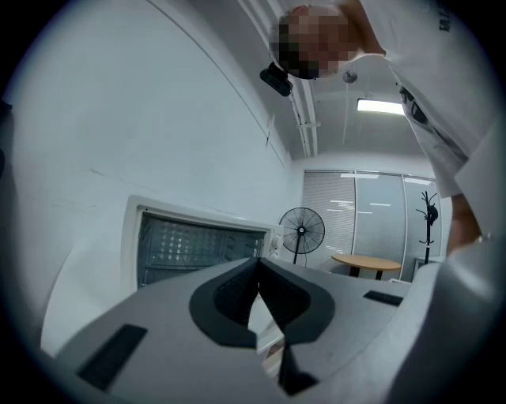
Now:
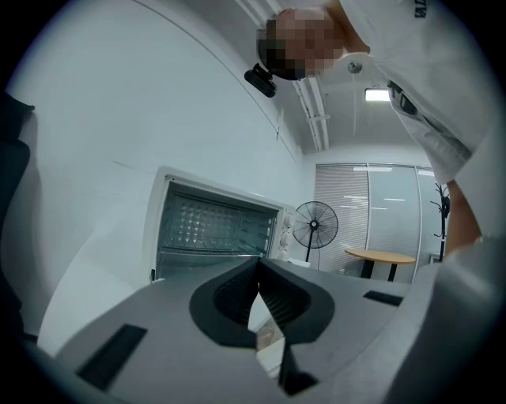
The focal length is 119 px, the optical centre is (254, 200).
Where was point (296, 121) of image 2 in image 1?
[286, 127]
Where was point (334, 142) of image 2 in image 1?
[323, 149]
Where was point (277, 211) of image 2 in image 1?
[264, 232]
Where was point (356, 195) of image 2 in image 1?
[342, 200]
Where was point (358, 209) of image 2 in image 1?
[344, 214]
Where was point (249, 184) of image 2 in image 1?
[236, 192]
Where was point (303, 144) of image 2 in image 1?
[293, 150]
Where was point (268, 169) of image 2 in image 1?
[256, 175]
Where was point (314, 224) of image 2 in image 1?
[301, 230]
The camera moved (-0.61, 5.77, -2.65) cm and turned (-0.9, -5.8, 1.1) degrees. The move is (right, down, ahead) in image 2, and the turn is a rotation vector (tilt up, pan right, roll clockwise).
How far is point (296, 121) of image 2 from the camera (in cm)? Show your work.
Same point in image 1: (286, 127)
Lens distortion: too large to triangulate
Depth ~ 218.0 cm
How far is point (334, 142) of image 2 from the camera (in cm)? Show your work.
Same point in image 1: (323, 149)
Lens distortion: too large to triangulate
Depth ~ 224.2 cm
